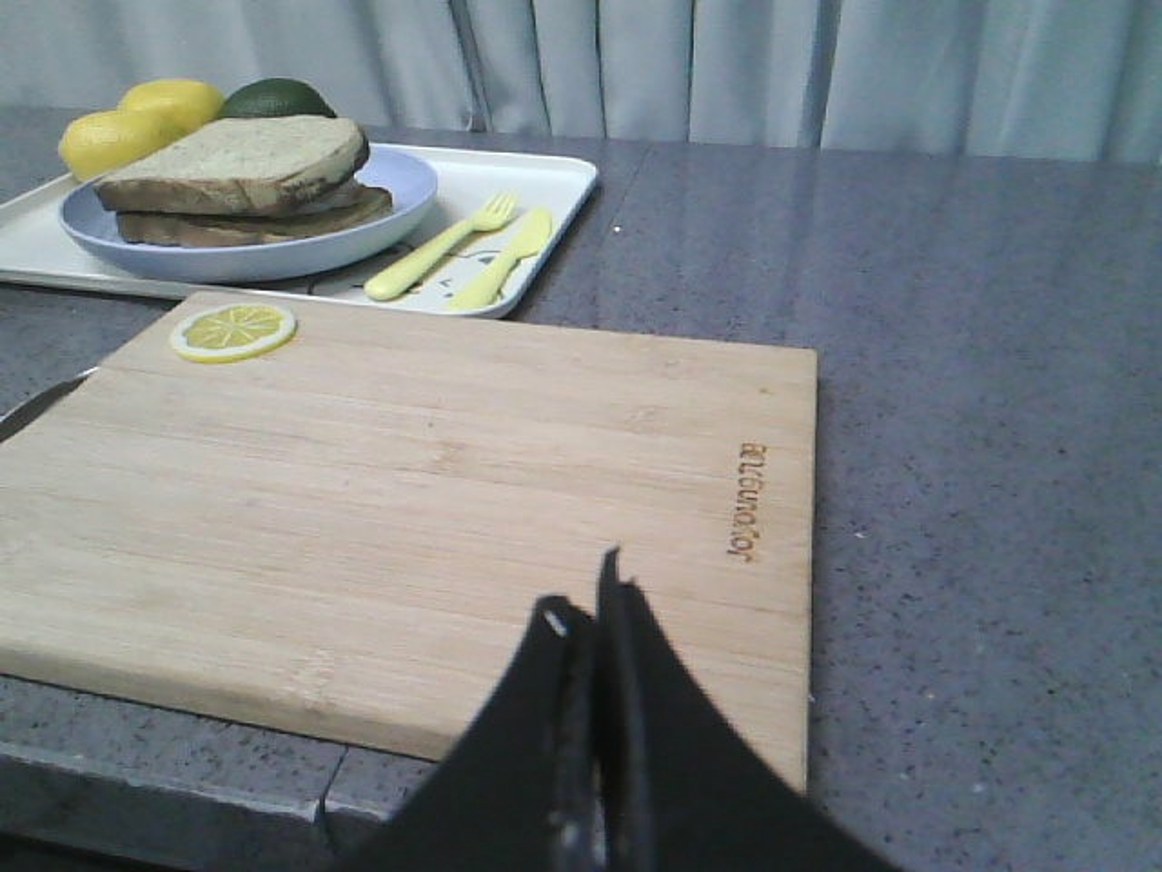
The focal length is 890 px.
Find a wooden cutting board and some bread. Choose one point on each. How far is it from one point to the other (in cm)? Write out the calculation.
Wooden cutting board: at (309, 536), depth ≈ 32.2 cm
Bread: at (251, 168), depth ≈ 51.1 cm
Offset across the image ≈ 20.4 cm
Depth offset = 51.1 − 32.2 = 18.9 cm
Straight-line distance = √(offset across the image² + depth offset²) = √(20.4² + 18.9²) = 27.8 cm
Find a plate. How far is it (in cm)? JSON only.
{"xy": [409, 177], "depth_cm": 62.6}
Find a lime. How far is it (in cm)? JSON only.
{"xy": [267, 99], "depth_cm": 65.4}
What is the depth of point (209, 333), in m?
0.445
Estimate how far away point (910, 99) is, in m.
0.697
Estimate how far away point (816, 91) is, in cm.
71.0
